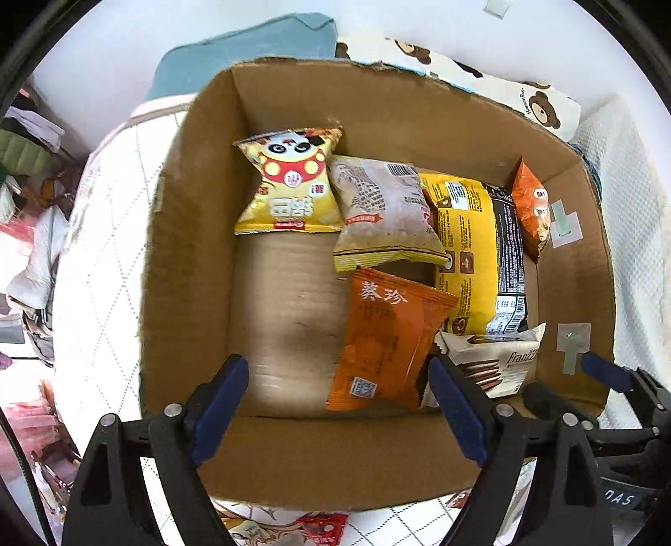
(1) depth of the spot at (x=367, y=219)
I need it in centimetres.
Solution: 15.6 cm from the camera.
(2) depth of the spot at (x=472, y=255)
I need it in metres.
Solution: The depth is 0.172 m.
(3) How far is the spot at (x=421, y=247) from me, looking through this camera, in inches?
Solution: Estimated at 6.2 in.
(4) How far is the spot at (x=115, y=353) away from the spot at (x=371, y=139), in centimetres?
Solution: It comes to 29.0 cm.
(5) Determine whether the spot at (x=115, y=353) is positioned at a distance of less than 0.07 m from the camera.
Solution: No
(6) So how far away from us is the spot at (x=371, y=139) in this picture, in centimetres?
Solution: The depth is 17.7 cm.
